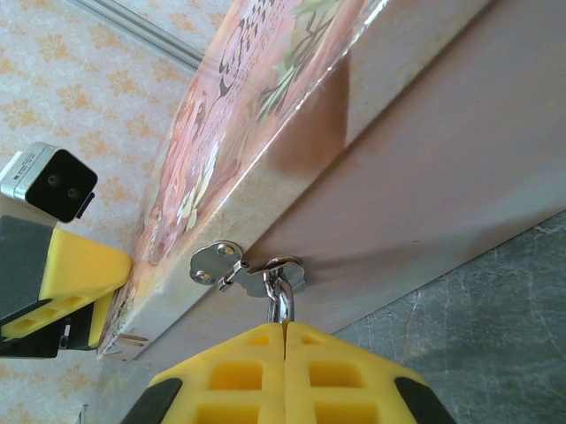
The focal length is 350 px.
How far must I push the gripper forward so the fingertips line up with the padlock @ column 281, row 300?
1.1 cm
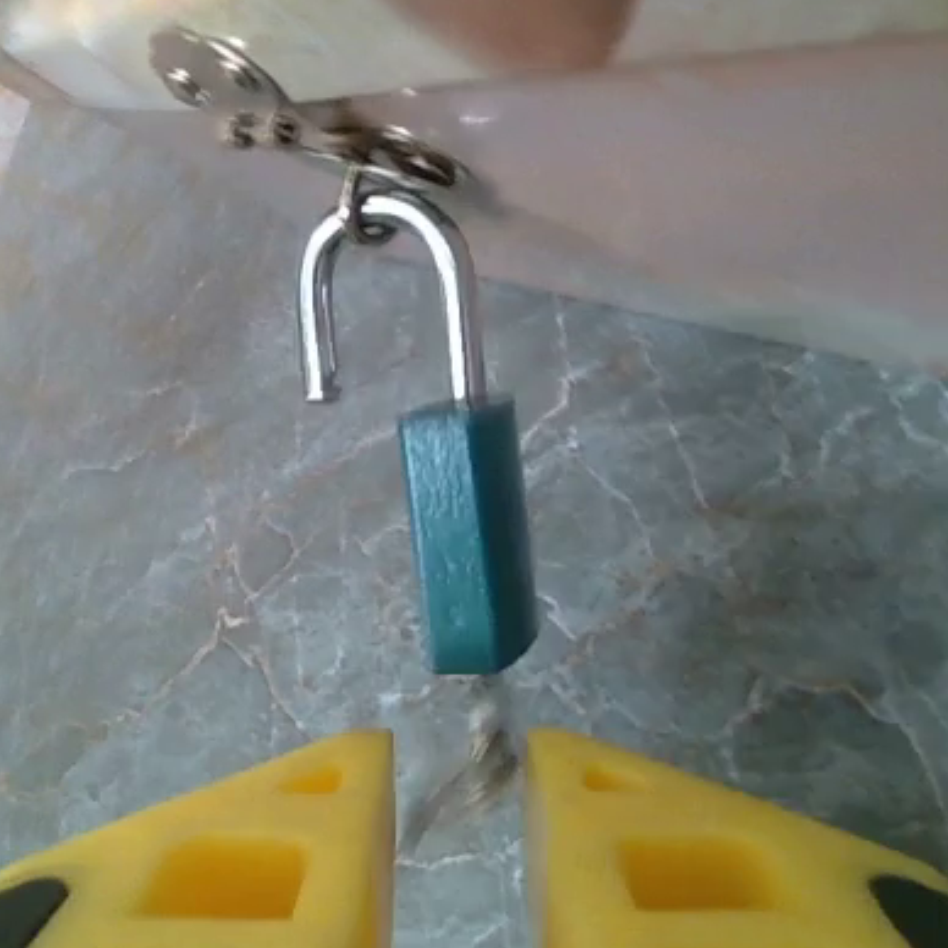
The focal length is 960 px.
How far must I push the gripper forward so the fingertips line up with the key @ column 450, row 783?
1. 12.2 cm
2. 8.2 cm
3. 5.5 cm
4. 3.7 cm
4. 3.7 cm
